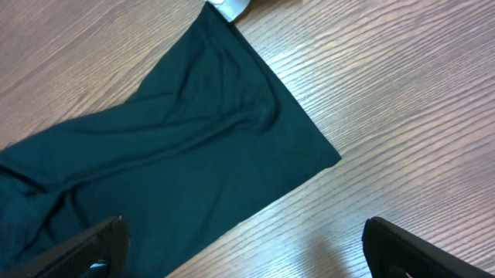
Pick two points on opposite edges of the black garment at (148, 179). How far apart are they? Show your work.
Real size: about 28.5 cm
Edges: (100, 112), (199, 250)
Size in the image = sqrt((199 - 100)^2 + (250 - 112)^2) = 170 px
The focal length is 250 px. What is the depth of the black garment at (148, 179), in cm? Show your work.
Depth = focal length * real size / size in the image = 250 * 28.5 / 170 = 41.9 cm
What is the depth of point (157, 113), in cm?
40.6
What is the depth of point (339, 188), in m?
0.359
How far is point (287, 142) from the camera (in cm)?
37.1
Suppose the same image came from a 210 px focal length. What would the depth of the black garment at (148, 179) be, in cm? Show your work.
Depth = focal length * real size / size in the image = 210 * 28.5 / 170 = 35.2 cm
